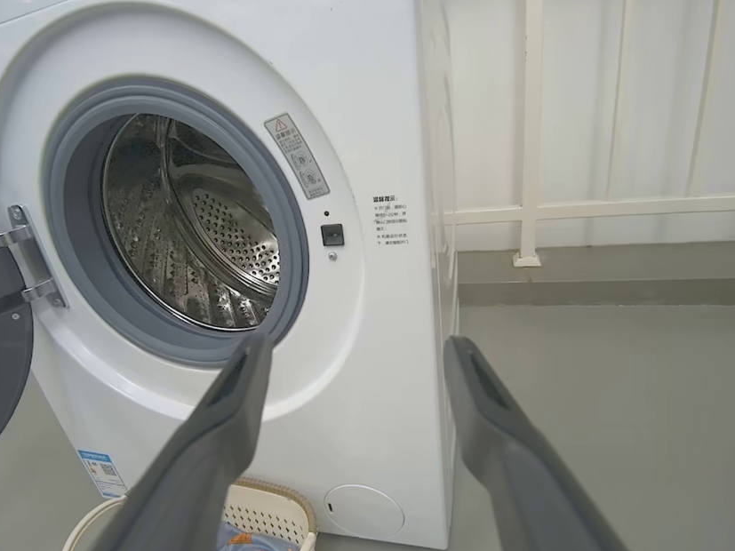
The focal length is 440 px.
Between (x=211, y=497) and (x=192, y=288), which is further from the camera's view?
(x=192, y=288)

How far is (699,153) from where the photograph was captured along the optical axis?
1026 millimetres

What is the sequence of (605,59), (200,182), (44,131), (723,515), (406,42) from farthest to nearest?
(605,59) > (200,182) > (723,515) > (44,131) > (406,42)

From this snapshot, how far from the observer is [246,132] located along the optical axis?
0.400 m

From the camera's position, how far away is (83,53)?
0.394m

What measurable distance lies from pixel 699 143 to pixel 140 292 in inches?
47.21

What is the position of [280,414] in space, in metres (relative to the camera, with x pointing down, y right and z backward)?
(0.165, -0.104, -0.513)

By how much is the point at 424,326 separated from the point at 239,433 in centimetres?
35.3

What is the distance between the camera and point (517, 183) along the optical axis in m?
1.184

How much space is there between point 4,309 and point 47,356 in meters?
0.112

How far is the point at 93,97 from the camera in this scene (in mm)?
413

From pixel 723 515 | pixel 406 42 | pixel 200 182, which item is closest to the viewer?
pixel 406 42

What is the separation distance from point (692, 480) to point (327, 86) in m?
0.733

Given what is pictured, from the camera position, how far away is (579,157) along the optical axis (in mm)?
1138

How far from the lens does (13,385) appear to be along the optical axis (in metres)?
0.502

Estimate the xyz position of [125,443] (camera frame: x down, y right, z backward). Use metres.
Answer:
(0.243, -0.350, -0.608)

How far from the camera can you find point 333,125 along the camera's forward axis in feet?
1.185

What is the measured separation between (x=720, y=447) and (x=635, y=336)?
345mm

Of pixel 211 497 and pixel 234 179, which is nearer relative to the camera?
pixel 211 497

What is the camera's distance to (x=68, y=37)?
1.279ft

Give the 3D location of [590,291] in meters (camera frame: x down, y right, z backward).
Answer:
(0.042, 0.569, -1.146)

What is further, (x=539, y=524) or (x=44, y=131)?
(x=44, y=131)

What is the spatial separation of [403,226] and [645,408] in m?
0.669
